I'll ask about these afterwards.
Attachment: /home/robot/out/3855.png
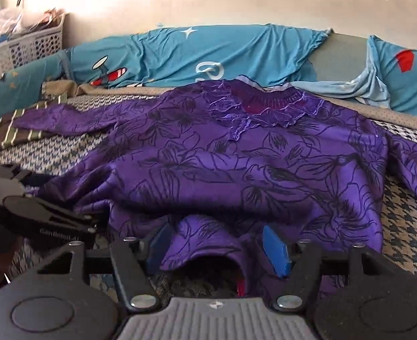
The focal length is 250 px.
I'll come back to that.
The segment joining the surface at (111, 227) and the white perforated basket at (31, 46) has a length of 88.9 centimetres.
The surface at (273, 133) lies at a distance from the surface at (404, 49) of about 41.1 centimetres.
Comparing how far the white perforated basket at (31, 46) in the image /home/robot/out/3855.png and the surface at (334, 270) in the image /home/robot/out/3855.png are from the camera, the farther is the white perforated basket at (31, 46) in the image /home/robot/out/3855.png.
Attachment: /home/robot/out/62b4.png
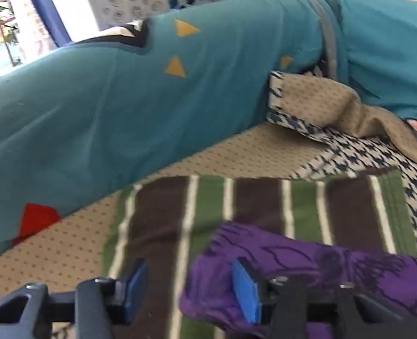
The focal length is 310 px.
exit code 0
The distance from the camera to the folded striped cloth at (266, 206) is 24.2 centimetres.
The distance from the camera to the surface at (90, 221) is 25.9 centimetres.
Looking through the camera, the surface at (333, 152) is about 33.4 centimetres away.
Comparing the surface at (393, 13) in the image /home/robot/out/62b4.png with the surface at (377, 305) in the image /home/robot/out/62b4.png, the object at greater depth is the surface at (393, 13) in the image /home/robot/out/62b4.png.
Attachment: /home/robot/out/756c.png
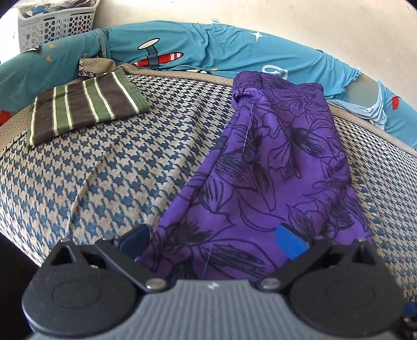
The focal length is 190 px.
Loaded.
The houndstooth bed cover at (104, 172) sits 21.6 centimetres from the camera.
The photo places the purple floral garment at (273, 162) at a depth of 24.0 centimetres.
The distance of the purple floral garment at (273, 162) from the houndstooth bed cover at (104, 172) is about 21.6 centimetres.
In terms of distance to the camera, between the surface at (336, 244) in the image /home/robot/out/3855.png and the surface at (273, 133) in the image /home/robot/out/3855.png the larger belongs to the surface at (273, 133) in the image /home/robot/out/3855.png.
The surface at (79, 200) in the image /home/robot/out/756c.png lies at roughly 18.0 centimetres from the camera.
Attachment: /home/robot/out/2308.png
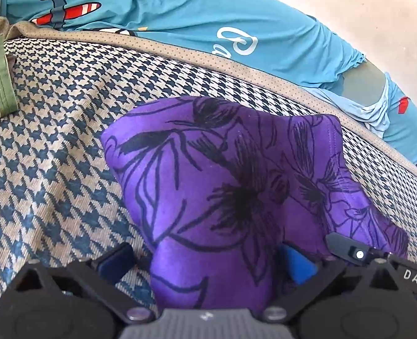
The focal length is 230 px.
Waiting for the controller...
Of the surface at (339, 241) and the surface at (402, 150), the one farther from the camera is the surface at (402, 150).
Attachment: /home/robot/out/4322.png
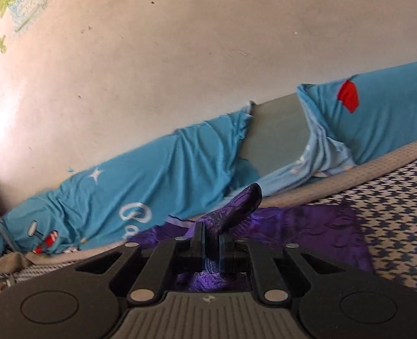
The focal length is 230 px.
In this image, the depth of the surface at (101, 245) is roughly 45.4 centimetres.
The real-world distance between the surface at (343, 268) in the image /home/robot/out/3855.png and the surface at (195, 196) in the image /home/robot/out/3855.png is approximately 17.8 centimetres.
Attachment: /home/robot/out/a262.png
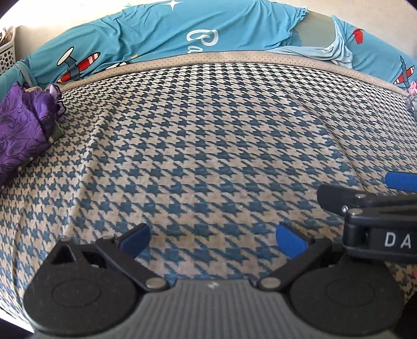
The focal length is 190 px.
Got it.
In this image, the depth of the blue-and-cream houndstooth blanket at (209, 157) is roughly 21.6 centimetres.
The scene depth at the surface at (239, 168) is 20.6 centimetres.
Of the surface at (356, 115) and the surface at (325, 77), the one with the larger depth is the surface at (325, 77).
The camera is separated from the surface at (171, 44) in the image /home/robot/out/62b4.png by 26.7 centimetres.
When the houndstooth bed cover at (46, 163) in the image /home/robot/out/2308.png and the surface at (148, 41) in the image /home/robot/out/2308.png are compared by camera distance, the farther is the surface at (148, 41) in the image /home/robot/out/2308.png.
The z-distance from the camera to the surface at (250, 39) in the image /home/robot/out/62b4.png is 30.8 centimetres.
